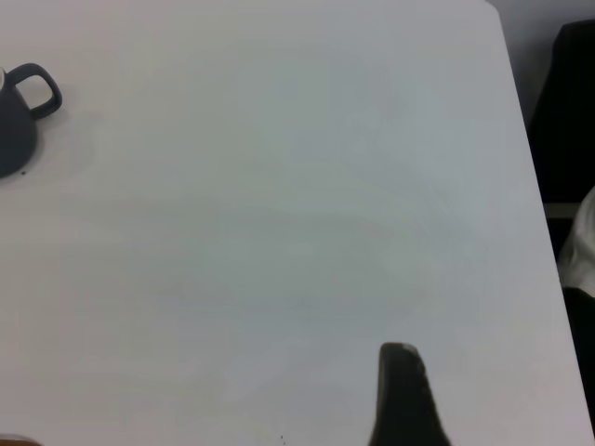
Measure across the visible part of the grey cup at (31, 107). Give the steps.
True size ≈ 8.8 cm
Edge pixels: (31, 63), (31, 158)
Apparent size = 158 − 63 = 95 px
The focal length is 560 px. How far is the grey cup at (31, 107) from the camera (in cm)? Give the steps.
Depth = focal length × true size / apparent size = 560 × 8.8 / 95 = 51.9 cm
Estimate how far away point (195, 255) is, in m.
0.512
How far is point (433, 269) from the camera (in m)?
0.518
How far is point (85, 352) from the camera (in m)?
0.462
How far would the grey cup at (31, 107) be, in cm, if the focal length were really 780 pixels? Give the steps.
Depth = focal length × true size / apparent size = 780 × 8.8 / 95 = 72.3 cm
